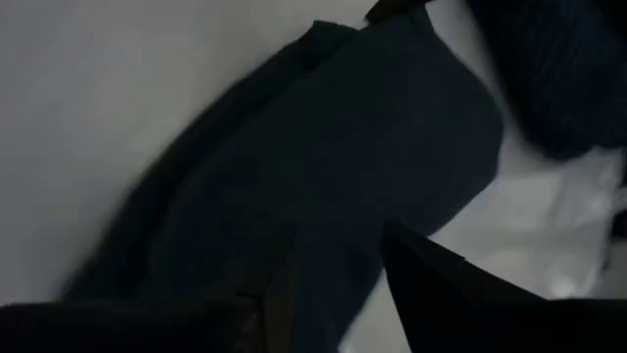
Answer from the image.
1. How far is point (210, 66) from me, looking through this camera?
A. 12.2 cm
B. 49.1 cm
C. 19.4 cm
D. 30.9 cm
C.
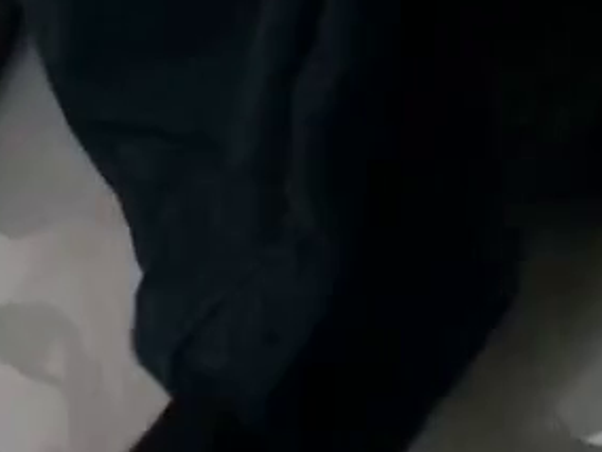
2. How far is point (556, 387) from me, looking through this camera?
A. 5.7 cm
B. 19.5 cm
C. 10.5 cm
C.
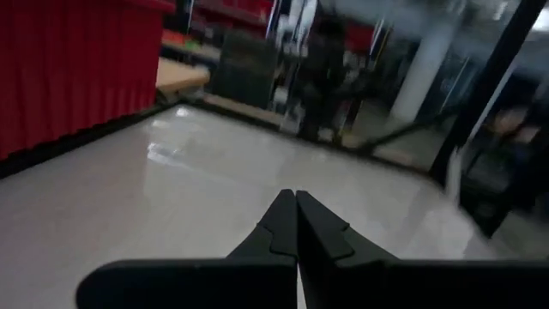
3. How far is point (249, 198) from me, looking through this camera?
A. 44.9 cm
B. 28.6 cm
A.
